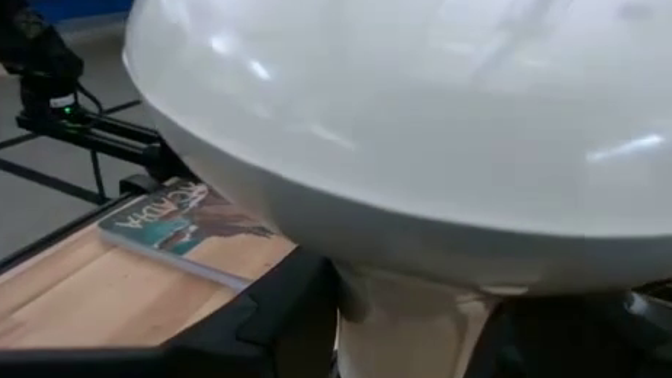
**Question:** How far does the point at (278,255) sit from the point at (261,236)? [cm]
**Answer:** 4.0

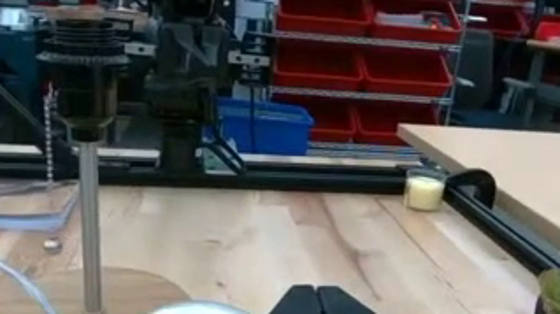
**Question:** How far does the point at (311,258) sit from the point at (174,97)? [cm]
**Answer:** 27.3

